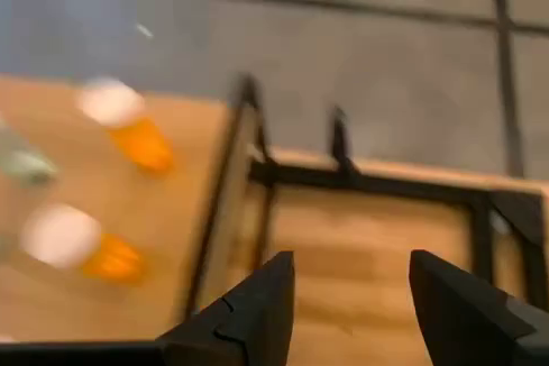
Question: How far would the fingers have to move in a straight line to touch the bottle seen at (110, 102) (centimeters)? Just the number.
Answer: 18.9

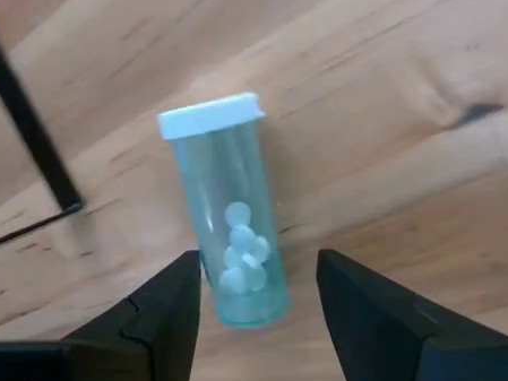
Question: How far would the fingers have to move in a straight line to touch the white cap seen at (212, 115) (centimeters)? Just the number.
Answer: 4.6

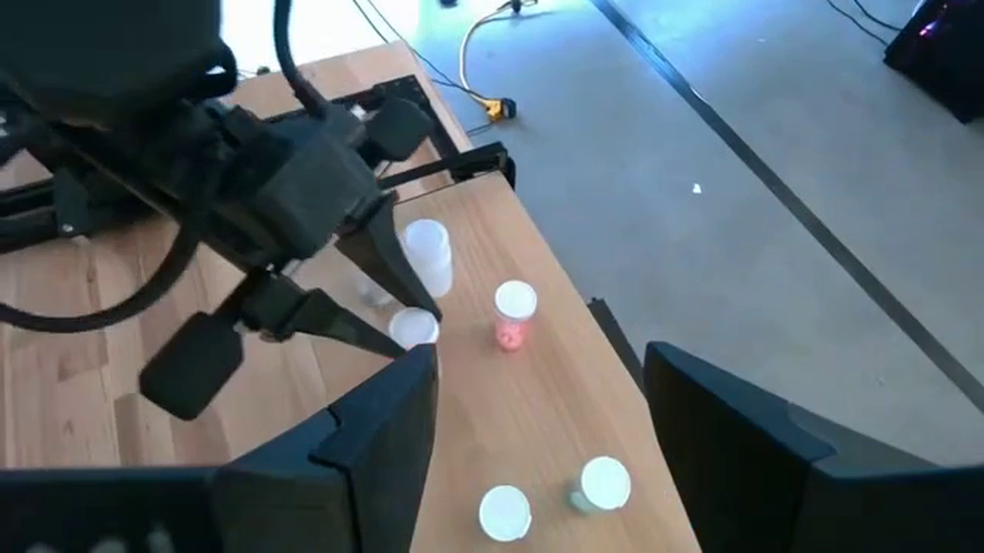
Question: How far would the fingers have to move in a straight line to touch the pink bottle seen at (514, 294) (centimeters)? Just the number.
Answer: 20.6

